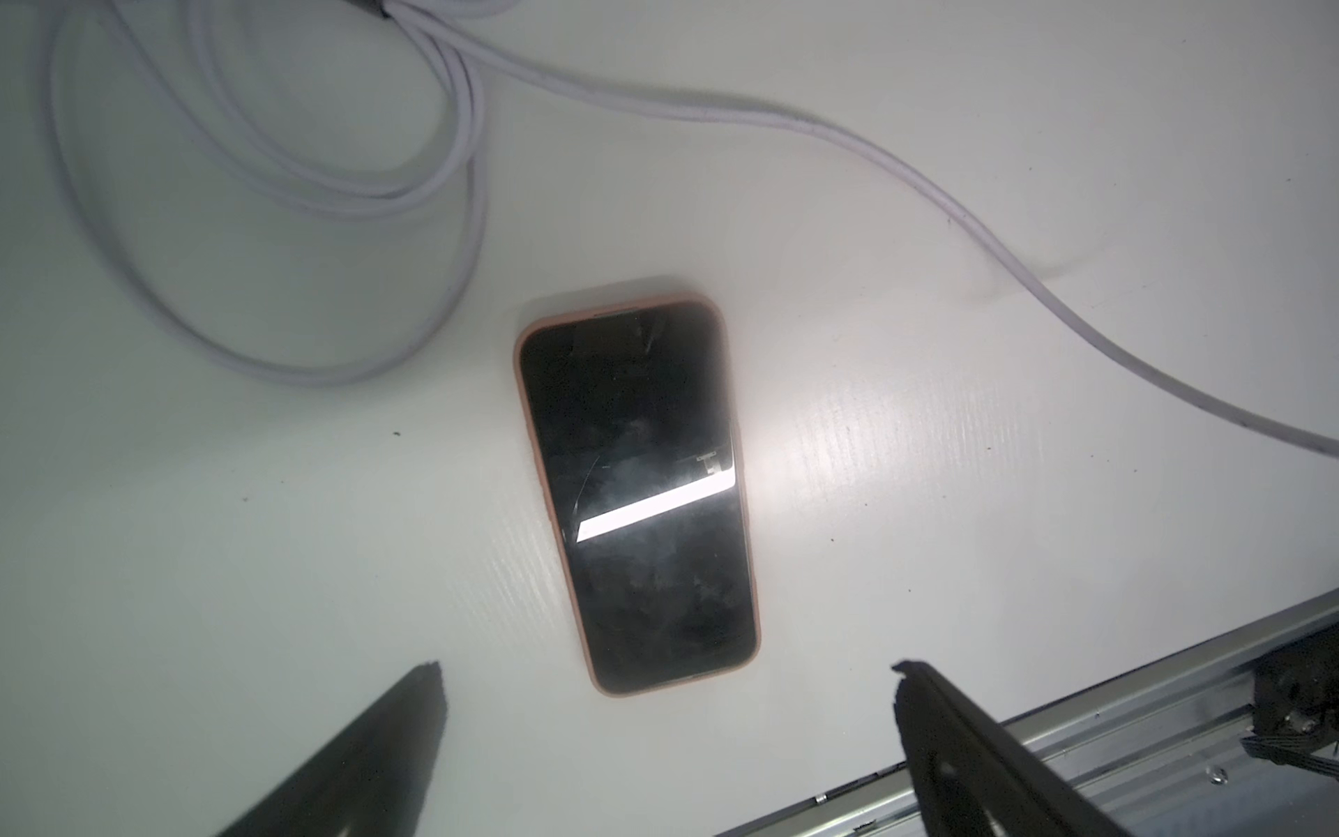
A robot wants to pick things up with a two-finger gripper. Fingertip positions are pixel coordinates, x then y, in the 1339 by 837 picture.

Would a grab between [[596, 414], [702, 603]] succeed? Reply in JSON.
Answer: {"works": false, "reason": "too_narrow"}

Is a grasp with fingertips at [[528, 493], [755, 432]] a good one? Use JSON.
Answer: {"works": true}

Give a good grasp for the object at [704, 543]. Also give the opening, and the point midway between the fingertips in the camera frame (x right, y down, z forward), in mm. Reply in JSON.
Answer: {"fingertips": [[538, 534], [762, 483]], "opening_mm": 90, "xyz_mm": [-6, 34, 185]}

